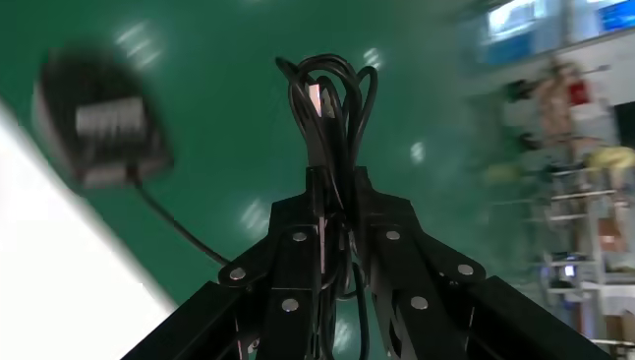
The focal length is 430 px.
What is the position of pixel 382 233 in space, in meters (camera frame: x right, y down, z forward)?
(0.018, 0.014, 0.116)

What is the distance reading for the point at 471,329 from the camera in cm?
9.7

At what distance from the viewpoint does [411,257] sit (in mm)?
106

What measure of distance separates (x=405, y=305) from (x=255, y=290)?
35 mm

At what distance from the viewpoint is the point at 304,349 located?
0.079 m

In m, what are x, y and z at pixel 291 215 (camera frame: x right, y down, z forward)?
(-0.008, 0.011, 0.128)

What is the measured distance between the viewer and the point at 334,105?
0.157 metres

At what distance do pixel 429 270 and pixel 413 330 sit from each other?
2.5cm

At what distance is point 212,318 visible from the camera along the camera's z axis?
0.088 meters

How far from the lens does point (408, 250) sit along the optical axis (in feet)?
0.357

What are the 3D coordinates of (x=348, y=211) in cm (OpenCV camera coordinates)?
(1.1, 1.1, 15.1)

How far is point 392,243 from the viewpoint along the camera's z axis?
112 millimetres

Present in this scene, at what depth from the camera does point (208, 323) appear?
87mm

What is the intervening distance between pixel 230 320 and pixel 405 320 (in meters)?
0.037

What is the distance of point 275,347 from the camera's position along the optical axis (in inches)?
3.12

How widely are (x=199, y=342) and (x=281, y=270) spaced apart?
0.026 m
